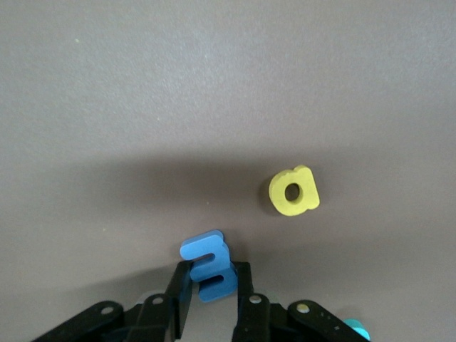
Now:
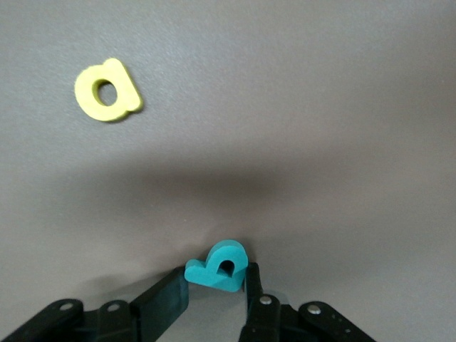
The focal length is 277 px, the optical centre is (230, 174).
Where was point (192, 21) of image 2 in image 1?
[364, 134]
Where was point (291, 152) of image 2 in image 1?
[423, 246]
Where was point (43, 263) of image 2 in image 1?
[209, 319]
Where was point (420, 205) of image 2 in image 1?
out of view
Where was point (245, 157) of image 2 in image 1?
[384, 248]
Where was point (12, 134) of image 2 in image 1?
[207, 215]
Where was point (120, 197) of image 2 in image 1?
[279, 272]
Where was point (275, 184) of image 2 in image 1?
[404, 272]
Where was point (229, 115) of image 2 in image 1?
[379, 212]
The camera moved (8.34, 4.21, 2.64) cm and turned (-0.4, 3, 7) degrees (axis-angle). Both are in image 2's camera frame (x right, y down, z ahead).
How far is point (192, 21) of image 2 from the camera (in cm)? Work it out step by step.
Match in image 1: (364, 134)
Lens distortion: small
Without the rotation = (364, 134) rotated by (0.4, -3, -7) degrees = (341, 118)
Parallax in x = 341 - 192 = 149 px
Pixels from centre = 341 - 230 = 111 px
Depth = (focal length * move right - pixels from centre * move ahead) / parallax = (277 * 8.34 - 111 * 2.64) / 149 = (2310.18 - 293.04) / 149 = 2017.14 / 149 = 13.5 cm
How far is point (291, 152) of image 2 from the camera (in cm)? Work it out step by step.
Match in image 1: (423, 246)
Lens distortion: small
Without the rotation = (423, 246) rotated by (0.4, -3, -7) degrees = (409, 219)
Parallax in x = 409 - 291 = 118 px
Pixels from centre = 409 - 230 = 179 px
Depth = (focal length * move right - pixels from centre * move ahead) / parallax = (277 * 8.34 - 179 * 2.64) / 118 = (2310.18 - 472.56) / 118 = 1837.62 / 118 = 15.6 cm
